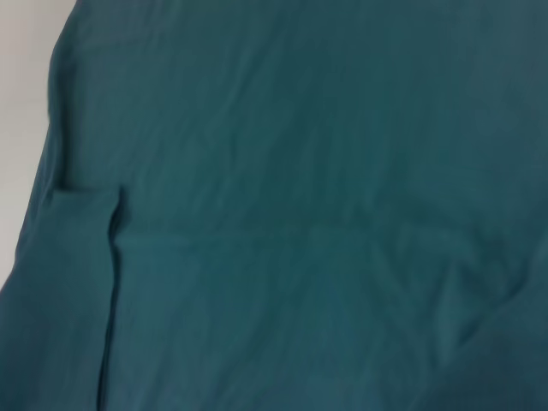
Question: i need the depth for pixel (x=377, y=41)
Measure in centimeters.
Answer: 35.8 cm

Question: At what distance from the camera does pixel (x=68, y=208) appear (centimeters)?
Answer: 47.1 cm

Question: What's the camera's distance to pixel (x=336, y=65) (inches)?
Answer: 14.6 in

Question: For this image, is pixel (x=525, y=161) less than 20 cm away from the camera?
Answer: no

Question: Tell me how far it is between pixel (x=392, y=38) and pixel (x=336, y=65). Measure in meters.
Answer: 0.042 m

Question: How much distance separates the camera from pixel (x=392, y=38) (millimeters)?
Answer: 353 mm

